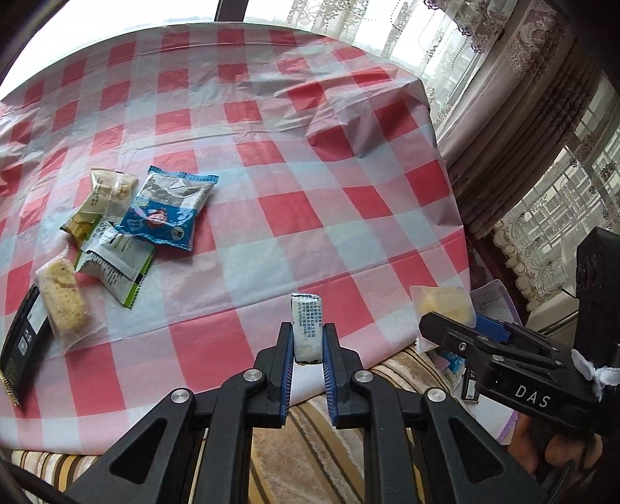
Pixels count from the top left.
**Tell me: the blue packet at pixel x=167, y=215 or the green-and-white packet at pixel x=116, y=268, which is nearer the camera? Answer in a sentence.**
It's the green-and-white packet.

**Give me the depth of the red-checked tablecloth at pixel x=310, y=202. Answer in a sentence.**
Its depth is about 0.264 metres.

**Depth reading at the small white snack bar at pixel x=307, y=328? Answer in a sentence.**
The camera is 0.111 metres from the small white snack bar at pixel x=307, y=328.

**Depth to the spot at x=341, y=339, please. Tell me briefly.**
0.195 metres or so.

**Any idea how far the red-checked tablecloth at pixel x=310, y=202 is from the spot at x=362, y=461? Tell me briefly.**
Approximately 0.249 metres.

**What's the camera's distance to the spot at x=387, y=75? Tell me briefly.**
Somewhere near 0.273 metres.

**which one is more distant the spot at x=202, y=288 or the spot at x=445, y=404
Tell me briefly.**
Looks like the spot at x=202, y=288.

